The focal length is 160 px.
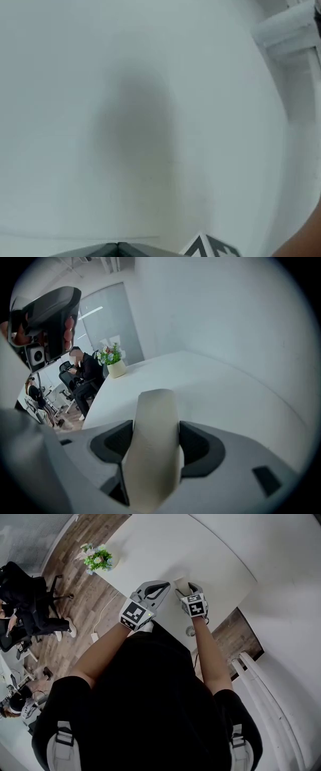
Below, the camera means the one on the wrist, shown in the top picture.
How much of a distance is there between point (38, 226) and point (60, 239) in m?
0.08

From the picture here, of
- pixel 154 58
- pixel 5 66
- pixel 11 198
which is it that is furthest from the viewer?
pixel 154 58

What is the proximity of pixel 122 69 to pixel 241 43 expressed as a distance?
0.79 meters

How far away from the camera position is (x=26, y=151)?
35.5cm

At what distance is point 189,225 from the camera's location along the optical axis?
610mm

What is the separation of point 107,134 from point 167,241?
48.5cm

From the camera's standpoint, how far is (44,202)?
13.85 inches

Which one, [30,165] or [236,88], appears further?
[236,88]

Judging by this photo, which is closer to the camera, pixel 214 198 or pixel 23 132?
pixel 23 132

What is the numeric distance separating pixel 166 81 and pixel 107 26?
29.5 centimetres

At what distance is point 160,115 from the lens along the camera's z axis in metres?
0.60

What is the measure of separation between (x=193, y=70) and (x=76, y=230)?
0.76 metres

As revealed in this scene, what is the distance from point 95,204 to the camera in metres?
0.43

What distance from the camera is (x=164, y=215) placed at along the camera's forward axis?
55.4cm

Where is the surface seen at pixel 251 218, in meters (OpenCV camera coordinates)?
(0.582, 0.501, 0.855)

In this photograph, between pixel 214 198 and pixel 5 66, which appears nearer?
pixel 5 66

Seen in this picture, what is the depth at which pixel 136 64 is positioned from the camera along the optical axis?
0.58 m

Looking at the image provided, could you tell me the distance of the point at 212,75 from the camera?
29.75 inches

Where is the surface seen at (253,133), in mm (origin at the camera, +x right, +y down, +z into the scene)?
(508, 7, 874)

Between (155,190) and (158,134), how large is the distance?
204 mm

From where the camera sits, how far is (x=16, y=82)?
36.8 cm

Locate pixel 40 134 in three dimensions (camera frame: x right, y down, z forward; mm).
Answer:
(-339, 0, 385)

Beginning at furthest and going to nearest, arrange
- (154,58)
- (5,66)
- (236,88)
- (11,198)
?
1. (236,88)
2. (154,58)
3. (5,66)
4. (11,198)
